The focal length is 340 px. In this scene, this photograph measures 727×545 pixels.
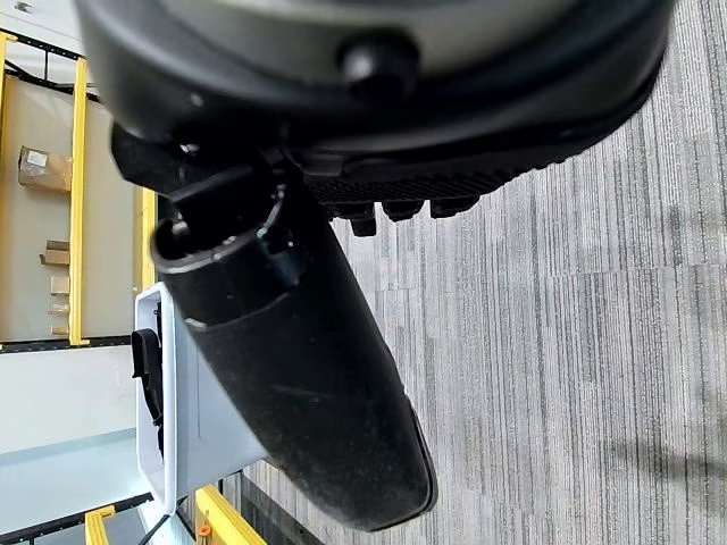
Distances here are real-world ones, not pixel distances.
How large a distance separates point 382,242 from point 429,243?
163 mm

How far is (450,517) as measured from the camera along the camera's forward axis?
29.27 inches

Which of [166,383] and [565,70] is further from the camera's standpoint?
[166,383]

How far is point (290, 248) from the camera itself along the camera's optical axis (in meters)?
0.064

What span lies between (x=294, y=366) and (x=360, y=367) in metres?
0.014

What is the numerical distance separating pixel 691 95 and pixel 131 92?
26.29 inches

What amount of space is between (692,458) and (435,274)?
50.2 centimetres

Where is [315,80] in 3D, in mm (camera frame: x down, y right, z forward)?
(-30, -7, 51)

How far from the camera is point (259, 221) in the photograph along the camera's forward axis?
2.61 inches

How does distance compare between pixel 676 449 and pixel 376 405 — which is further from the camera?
pixel 676 449

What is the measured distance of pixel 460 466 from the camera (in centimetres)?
72.7

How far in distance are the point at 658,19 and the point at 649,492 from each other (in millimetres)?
662

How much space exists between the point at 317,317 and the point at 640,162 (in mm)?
627

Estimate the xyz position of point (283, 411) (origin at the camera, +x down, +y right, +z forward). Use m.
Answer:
(0.026, -0.016, 0.069)

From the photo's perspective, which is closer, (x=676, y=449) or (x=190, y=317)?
(x=190, y=317)

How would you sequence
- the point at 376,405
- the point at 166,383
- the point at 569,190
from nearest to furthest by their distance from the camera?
the point at 376,405 → the point at 569,190 → the point at 166,383

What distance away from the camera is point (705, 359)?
45.1cm

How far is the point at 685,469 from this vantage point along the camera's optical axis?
1.515 ft

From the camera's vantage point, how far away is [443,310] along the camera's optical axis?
765 millimetres

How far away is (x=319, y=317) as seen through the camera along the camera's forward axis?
67 mm

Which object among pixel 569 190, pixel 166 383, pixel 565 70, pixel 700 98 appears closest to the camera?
pixel 565 70

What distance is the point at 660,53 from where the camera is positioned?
71 millimetres

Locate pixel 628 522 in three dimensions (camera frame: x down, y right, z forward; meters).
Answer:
(0.358, 0.403, 0.508)
